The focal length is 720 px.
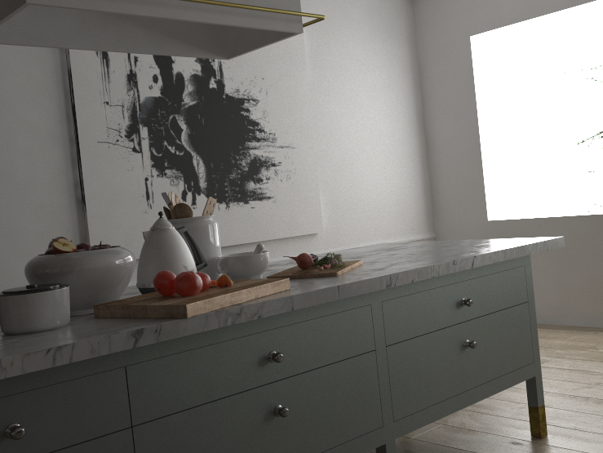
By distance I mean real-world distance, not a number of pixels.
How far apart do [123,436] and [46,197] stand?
2070 millimetres

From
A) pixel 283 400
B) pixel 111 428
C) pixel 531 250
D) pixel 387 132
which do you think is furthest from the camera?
pixel 387 132

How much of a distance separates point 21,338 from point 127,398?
25 centimetres

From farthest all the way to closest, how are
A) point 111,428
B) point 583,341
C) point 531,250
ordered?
point 583,341, point 531,250, point 111,428

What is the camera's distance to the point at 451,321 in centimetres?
231

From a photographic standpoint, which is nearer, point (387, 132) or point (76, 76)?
point (76, 76)

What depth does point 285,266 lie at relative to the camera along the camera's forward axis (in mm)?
2565

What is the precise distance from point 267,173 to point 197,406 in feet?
8.66

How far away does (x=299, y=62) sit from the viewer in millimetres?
4408

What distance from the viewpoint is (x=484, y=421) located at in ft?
9.52

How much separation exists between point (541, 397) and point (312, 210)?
2076 mm

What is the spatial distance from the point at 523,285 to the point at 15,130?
7.51 feet

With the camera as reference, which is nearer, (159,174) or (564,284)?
(159,174)

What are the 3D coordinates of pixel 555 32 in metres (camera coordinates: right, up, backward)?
(1.71, 1.31, -4.90)

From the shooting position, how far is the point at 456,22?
196 inches

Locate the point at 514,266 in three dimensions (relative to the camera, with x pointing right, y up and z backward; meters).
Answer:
(0.75, -0.14, -2.58)

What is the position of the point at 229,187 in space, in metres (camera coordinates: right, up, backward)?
(-0.40, 0.22, -4.01)

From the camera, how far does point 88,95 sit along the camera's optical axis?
3467 mm

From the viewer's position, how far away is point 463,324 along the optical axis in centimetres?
236

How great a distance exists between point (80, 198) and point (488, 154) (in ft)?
9.29

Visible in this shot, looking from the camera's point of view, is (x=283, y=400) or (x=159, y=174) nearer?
(x=283, y=400)

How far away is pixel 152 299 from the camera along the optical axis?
5.52ft

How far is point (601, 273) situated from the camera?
14.5 ft
